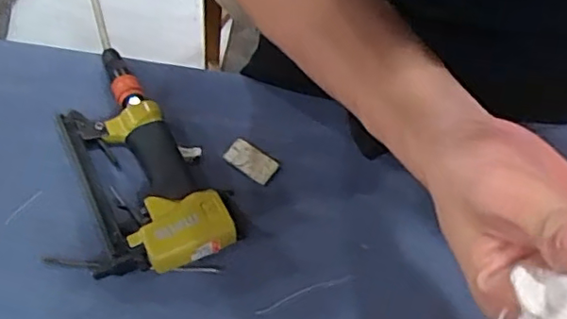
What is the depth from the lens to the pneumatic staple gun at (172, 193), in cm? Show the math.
Edges: (110, 47), (110, 277)
True size across the view ≈ 22.8 cm
Size in the image = 277 - 47 = 230 px
Focal length ≈ 590 px
Distance from the camera = focal length · true size / size in the image = 590 · 22.8 / 230 = 58.5 cm
